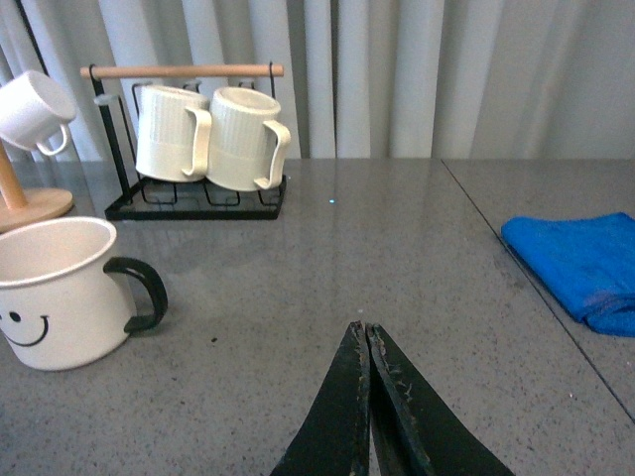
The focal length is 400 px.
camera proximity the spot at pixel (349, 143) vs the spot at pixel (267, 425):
The spot at pixel (267, 425)
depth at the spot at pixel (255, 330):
33.0cm
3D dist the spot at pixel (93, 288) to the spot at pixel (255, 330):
12.6cm
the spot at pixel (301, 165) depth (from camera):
69.1cm
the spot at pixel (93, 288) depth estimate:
27.4cm
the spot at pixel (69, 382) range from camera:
28.6cm
